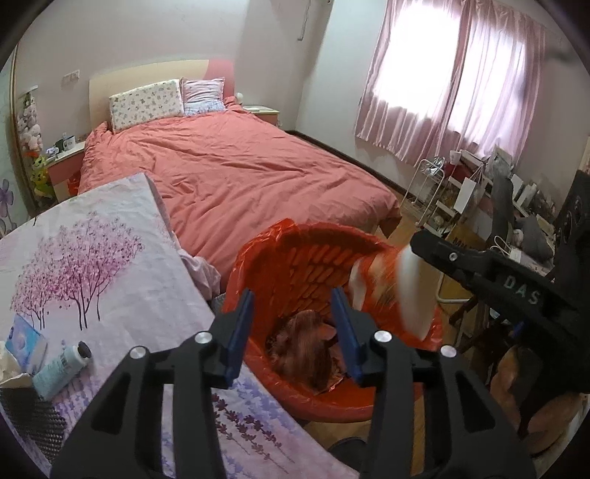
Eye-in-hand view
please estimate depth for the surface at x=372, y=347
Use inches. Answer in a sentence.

Along the camera's viewing axis, the surface at x=372, y=347 is 2.8 in out.

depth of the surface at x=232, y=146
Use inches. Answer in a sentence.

The surface at x=232, y=146 appears at a camera distance of 46.9 in.

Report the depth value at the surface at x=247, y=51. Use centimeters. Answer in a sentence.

The camera is separated from the surface at x=247, y=51 by 179.3 cm.

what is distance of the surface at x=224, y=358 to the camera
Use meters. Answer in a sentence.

Looking through the camera, the surface at x=224, y=358 is about 0.066 m away.

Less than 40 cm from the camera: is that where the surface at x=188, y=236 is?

no

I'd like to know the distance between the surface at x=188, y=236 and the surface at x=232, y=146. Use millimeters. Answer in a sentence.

The surface at x=188, y=236 and the surface at x=232, y=146 sit about 794 mm from each other.

